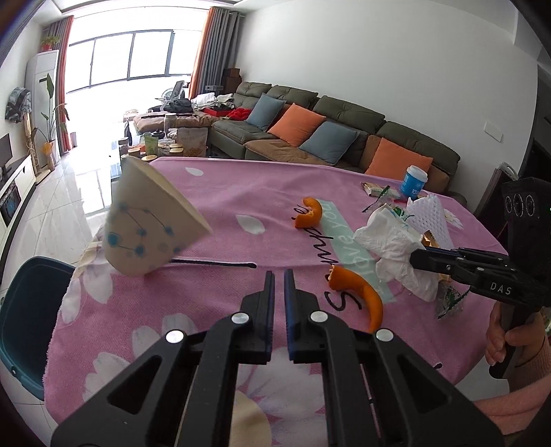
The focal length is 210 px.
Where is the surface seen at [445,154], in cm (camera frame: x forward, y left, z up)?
(107.1, -115.1, 46.9)

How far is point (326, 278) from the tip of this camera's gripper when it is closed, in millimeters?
76

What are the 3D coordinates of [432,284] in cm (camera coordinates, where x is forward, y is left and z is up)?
(16.1, -15.1, -6.1)

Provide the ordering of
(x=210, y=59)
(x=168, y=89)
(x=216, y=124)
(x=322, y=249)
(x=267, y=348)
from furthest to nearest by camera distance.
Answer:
(x=168, y=89), (x=210, y=59), (x=216, y=124), (x=322, y=249), (x=267, y=348)

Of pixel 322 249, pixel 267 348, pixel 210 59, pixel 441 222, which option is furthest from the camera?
pixel 210 59

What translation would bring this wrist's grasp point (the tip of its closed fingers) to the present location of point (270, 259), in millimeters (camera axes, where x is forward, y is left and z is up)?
(63, 7, 0)

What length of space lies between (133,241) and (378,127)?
175.2 centimetres

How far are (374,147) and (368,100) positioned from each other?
22.26 inches

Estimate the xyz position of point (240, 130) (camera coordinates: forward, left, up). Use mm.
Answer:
(1708, 333, 798)

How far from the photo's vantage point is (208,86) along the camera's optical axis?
260.7cm

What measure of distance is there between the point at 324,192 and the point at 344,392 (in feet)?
1.02

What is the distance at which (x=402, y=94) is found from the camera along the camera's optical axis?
1265 mm

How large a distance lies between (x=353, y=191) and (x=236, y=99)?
104.21 inches

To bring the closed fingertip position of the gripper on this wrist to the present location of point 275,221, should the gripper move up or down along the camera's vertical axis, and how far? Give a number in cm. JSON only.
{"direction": "up", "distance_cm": 3.6}

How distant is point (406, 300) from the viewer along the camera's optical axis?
180 millimetres

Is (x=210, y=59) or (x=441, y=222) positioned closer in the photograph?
(x=441, y=222)

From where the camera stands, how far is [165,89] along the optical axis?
10.445 feet

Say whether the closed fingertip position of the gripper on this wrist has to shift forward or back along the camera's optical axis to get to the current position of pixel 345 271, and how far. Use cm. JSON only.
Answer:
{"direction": "forward", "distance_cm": 4.8}

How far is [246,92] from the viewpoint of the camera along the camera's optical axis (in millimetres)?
2320

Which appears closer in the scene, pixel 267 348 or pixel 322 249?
pixel 267 348

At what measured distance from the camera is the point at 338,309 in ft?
0.53

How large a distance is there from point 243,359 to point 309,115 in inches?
72.33

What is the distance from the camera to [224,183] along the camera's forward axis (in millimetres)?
289

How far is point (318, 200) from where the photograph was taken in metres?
0.31

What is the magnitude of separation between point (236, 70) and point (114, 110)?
2497 millimetres

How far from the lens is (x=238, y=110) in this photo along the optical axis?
7.063 feet

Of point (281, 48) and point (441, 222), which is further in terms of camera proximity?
point (281, 48)
